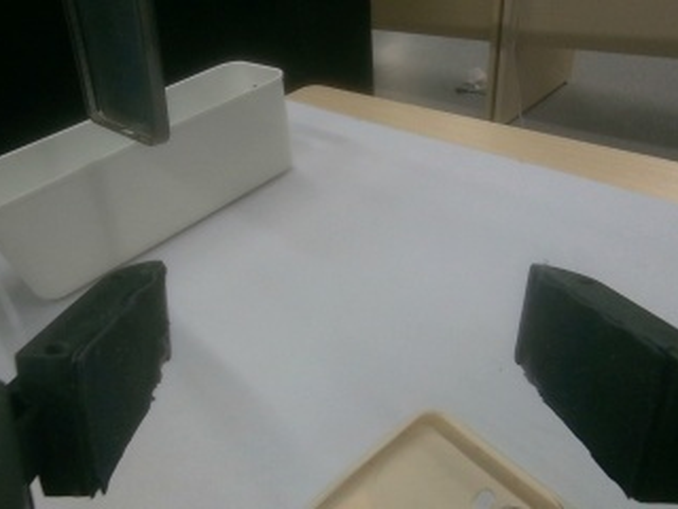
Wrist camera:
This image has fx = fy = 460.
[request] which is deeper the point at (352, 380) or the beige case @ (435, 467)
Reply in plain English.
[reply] Between the point at (352, 380) and the beige case @ (435, 467), the one lying at greater depth is the point at (352, 380).
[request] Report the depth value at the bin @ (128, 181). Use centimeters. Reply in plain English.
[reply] The bin @ (128, 181) appears at a camera distance of 34.3 centimeters.
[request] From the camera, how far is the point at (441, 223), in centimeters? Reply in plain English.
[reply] The camera sees the point at (441, 223) at a depth of 36.9 centimeters.
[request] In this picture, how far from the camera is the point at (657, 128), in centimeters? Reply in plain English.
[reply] The point at (657, 128) lies at roughly 176.1 centimeters from the camera.
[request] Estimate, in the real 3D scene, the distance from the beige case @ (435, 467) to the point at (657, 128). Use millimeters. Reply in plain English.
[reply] The direct distance between the beige case @ (435, 467) and the point at (657, 128) works out to 1975 millimeters.
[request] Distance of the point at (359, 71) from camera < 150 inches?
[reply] yes
